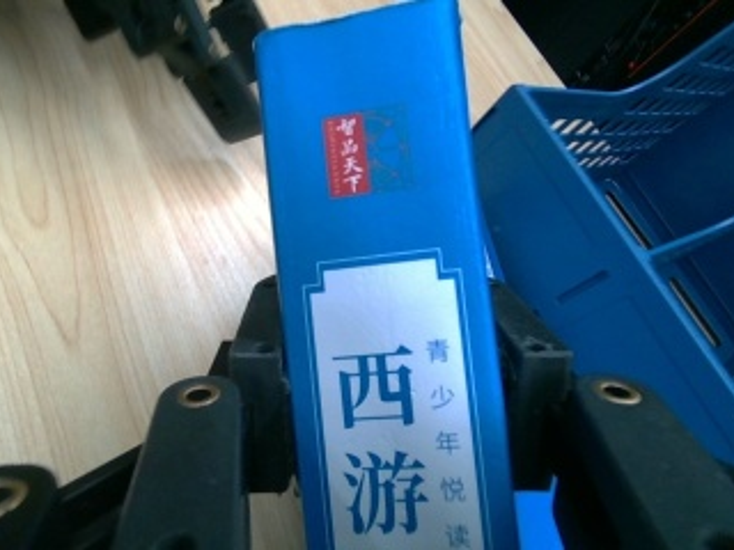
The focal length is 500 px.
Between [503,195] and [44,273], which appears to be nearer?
[44,273]

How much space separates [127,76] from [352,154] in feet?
0.666

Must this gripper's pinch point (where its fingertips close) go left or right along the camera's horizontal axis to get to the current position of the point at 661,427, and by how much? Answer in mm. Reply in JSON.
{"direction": "right", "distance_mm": 35}

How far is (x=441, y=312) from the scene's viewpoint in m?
0.074

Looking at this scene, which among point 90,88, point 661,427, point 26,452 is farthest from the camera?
point 90,88

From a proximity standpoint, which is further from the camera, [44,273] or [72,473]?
[44,273]

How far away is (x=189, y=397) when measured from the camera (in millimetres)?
69

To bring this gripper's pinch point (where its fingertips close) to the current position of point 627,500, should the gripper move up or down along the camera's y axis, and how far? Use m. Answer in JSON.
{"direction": "down", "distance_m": 0.018}

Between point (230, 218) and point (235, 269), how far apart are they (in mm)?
26

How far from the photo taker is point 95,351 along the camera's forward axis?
163 mm

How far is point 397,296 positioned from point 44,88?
0.682 feet

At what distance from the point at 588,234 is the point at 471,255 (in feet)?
0.467

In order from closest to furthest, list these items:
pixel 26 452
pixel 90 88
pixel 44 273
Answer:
pixel 26 452 → pixel 44 273 → pixel 90 88

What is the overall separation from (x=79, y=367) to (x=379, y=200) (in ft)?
0.442

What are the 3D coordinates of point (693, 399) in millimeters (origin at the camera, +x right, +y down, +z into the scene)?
(113, 44, 180)

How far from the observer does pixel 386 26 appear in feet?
0.247

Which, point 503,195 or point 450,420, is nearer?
point 450,420

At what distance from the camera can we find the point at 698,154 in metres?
0.381

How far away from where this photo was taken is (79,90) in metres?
0.211

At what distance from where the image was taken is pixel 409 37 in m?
0.075

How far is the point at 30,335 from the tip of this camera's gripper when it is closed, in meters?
0.120

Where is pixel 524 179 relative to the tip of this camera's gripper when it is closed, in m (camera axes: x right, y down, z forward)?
(0.066, -0.047, 0.105)

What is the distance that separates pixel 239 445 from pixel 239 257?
160mm

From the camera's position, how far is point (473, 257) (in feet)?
0.245

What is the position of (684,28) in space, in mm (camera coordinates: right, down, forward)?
(1029, -802, 1681)

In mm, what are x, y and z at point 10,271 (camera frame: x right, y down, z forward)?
(-122, -1, 161)

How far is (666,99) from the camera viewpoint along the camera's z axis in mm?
310
